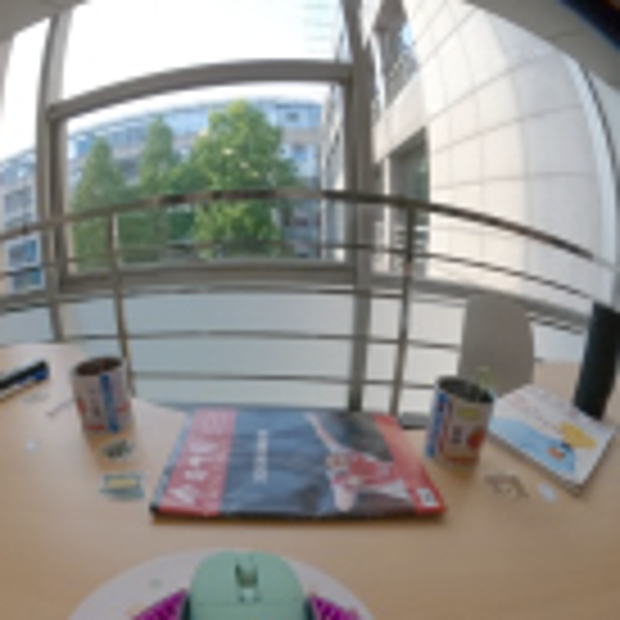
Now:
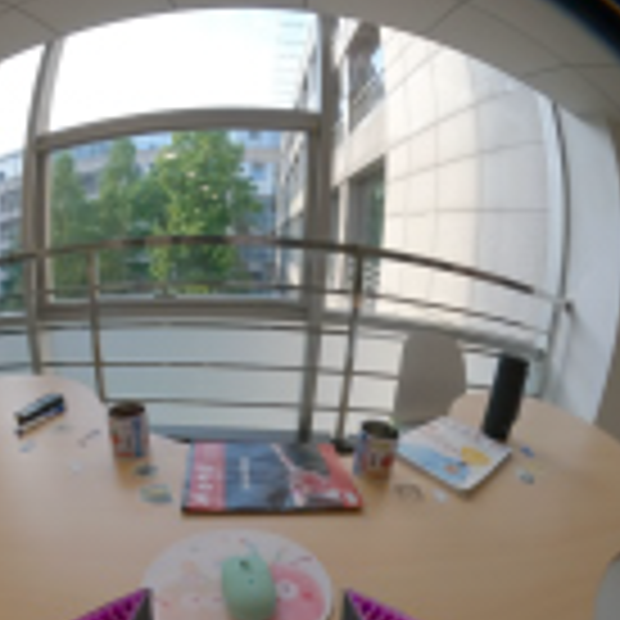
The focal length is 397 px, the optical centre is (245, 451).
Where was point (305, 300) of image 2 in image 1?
[352, 261]
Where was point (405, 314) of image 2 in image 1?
[460, 276]
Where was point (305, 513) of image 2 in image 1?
[352, 521]
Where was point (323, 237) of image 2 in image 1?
[367, 192]
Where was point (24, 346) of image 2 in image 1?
[46, 320]
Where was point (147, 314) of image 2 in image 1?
[175, 280]
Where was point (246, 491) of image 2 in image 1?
[260, 482]
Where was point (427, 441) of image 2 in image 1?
[518, 414]
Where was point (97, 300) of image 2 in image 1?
[119, 269]
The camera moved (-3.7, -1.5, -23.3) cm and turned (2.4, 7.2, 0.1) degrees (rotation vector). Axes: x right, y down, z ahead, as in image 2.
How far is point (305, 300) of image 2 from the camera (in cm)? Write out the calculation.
Same point in image 1: (352, 261)
Lens distortion: too large to triangulate
Depth by eye ≈ 187.9 cm
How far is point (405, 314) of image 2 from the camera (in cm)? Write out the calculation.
Same point in image 1: (460, 276)
Lens distortion: too large to triangulate
Depth by eye ≈ 187.0 cm
